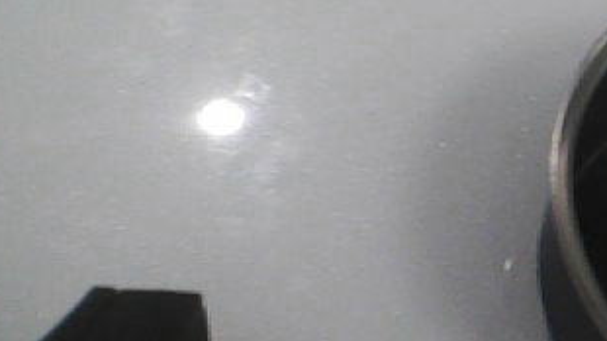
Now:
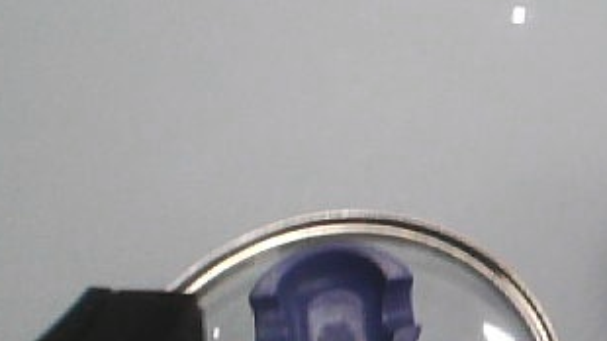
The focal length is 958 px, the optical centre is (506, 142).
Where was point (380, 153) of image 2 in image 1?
[160, 68]
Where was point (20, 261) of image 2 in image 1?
out of view
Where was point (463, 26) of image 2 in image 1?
out of view
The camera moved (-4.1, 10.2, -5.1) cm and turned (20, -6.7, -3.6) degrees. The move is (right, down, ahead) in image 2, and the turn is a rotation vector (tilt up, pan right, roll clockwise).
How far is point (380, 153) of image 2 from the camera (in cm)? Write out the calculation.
In image 1: (160, 68)
Lens distortion: small
Corrected for the turn = (160, 68) rotated by (-20, 6.7, 3.6) degrees = (269, 387)
Disparity in y = 387 − 153 = 234 px
Pixels from centre = 387 − 142 = 245 px
Depth = (focal length × move down − pixels from centre × move ahead) / disparity = (958 × 10.2 − 245 × (-5.1)) / 234 = (9771.6 − (-1249.5)) / 234 = 11021.1 / 234 = 47.1 cm
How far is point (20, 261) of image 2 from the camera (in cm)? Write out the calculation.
In image 1: out of view, so can't triangulate
Estimated depth ≈ 40.9 cm
